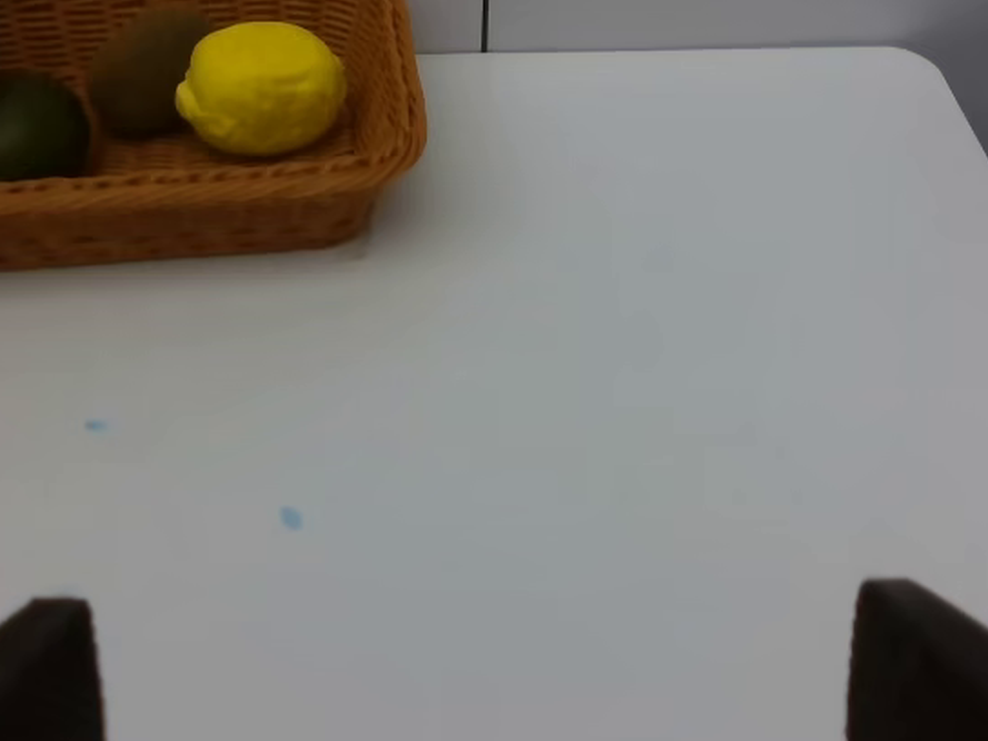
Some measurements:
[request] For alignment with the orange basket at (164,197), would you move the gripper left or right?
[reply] Left
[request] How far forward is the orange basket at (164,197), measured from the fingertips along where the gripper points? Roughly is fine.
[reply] Approximately 37 centimetres
